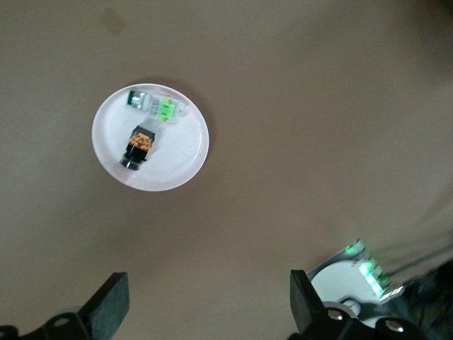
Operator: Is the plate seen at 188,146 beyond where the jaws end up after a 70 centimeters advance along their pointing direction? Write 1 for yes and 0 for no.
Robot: 0
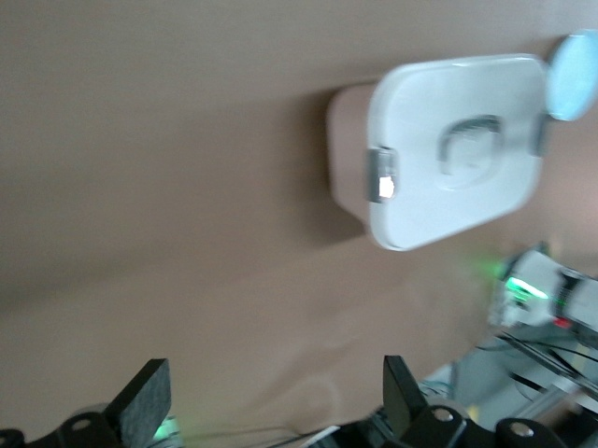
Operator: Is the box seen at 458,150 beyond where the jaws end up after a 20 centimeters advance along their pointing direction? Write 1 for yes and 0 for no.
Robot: 1
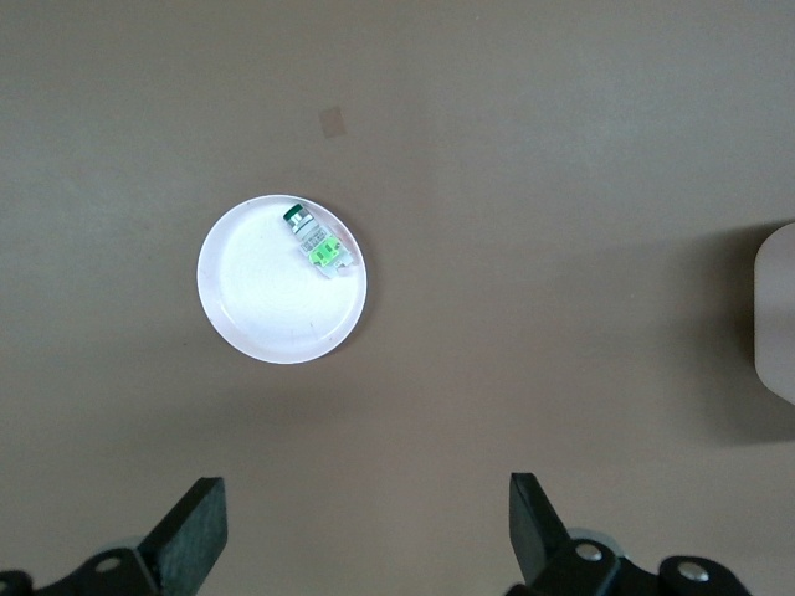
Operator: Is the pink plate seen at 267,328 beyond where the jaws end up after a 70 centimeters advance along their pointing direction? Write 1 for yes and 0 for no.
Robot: 0
